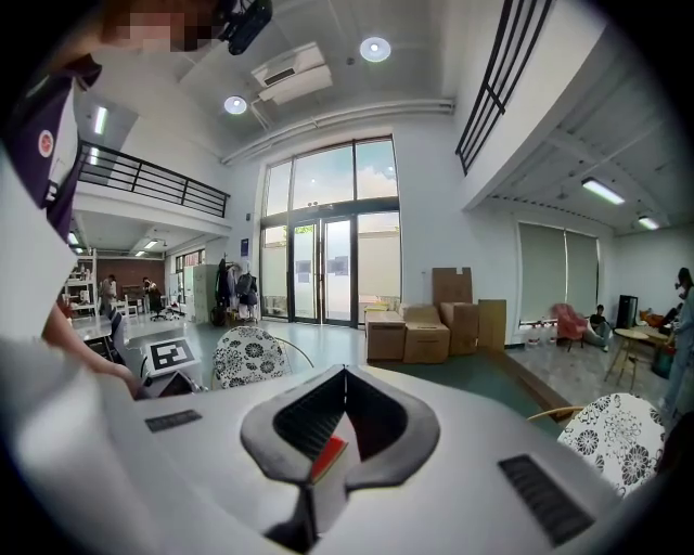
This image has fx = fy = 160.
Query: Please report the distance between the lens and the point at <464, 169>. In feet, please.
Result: 7.4
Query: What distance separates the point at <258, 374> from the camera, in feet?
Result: 2.5
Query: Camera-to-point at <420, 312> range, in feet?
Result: 7.1
